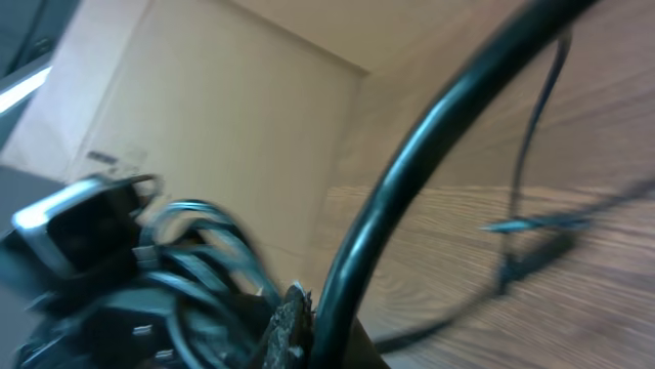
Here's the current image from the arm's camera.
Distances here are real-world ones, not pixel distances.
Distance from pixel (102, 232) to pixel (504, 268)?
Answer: Straight-line distance, pixel (504, 268) to pixel (102, 232): 0.384 metres.
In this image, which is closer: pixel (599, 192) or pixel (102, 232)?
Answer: Of pixel (599, 192) and pixel (102, 232), the lower depth value goes to pixel (102, 232).
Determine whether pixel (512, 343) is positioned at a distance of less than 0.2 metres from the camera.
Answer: nope
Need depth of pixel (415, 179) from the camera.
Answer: Pixel (415, 179) is at a depth of 0.065 metres.
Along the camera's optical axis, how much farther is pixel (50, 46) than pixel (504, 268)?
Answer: Behind pixel (504, 268), at a greater camera distance, sits pixel (50, 46), by 2.837 metres.
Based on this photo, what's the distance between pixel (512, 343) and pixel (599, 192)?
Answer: Going straight from pixel (512, 343) to pixel (599, 192) covers 0.171 metres.
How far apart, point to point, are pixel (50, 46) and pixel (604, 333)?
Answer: The segment joining pixel (50, 46) and pixel (604, 333) has a length of 4.375 metres.
